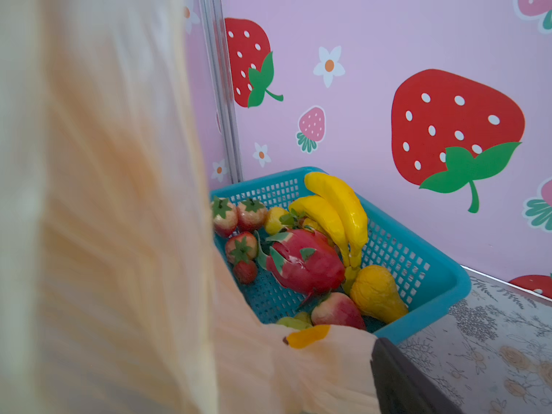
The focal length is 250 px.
If the yellow-orange pear seen at column 376, row 294 were pushed a little toward the right edge of the frame, would it get farther from the centre? Answer: yes
Would moving the gripper right in the camera's view bring it closer to the yellow-orange pear seen at column 376, row 294? Answer: yes
If someone wants the gripper to touch the pink-red dragon fruit seen at column 304, row 266, which way, left or right, should they move it in the camera's view? Answer: right
